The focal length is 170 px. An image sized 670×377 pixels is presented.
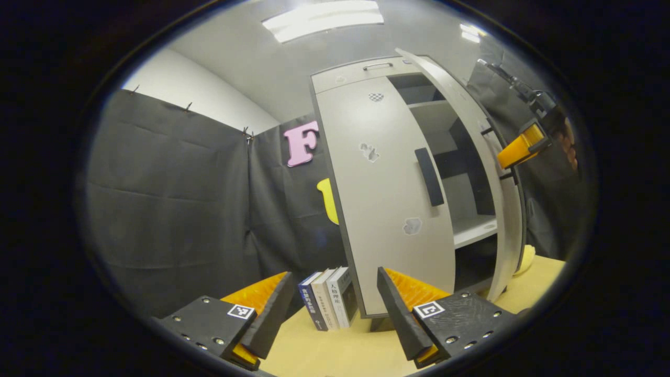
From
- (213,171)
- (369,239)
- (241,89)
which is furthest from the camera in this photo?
(241,89)

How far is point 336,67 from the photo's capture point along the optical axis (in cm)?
49.7

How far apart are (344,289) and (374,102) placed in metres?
0.698

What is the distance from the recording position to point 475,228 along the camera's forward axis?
41.9 cm

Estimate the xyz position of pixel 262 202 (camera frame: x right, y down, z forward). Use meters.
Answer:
(-0.495, 0.082, 1.061)

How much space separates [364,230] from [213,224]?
2.840ft

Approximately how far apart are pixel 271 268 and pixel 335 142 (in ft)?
3.320

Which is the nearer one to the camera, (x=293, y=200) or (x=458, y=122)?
(x=458, y=122)

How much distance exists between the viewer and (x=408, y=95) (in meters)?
0.533

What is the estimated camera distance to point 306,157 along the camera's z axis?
3.480 feet

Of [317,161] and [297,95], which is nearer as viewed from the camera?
[317,161]

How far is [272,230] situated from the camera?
3.338 ft

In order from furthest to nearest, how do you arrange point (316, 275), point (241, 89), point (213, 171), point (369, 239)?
point (241, 89)
point (213, 171)
point (316, 275)
point (369, 239)

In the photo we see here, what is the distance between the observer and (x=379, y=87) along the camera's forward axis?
0.426 meters

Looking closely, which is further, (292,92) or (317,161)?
(292,92)

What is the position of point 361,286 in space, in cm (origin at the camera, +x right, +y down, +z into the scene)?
(7.1, 28.7, 38.2)

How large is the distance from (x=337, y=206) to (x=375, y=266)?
0.673ft

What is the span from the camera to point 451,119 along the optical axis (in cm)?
47.9

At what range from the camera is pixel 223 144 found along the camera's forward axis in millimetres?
980

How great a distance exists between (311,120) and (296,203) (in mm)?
698

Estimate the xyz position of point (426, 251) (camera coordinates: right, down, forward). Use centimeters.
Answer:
(22.1, 16.3, 34.0)

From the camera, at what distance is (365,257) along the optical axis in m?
0.389

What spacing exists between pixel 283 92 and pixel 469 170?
2.557 meters
